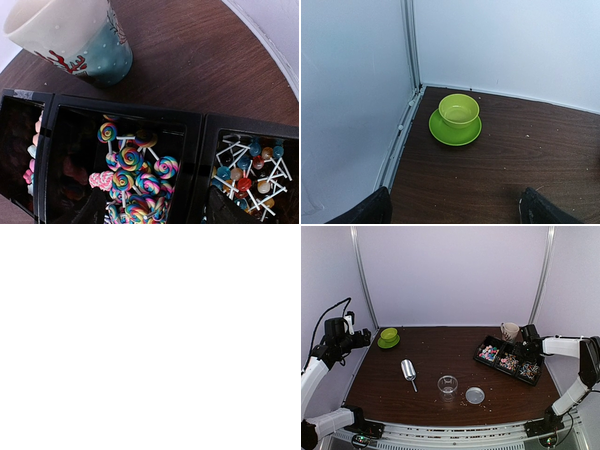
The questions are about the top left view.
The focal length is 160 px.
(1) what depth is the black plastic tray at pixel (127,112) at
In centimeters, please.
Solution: The camera is 10 centimeters from the black plastic tray at pixel (127,112).
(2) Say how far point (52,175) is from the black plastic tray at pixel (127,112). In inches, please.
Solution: 4 inches or so.
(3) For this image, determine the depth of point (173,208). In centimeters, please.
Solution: The depth is 8 centimeters.
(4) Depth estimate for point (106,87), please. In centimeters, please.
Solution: Close to 20 centimeters.
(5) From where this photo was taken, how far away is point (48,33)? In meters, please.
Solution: 0.08 meters, roughly.
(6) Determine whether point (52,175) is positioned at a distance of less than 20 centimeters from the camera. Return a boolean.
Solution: true
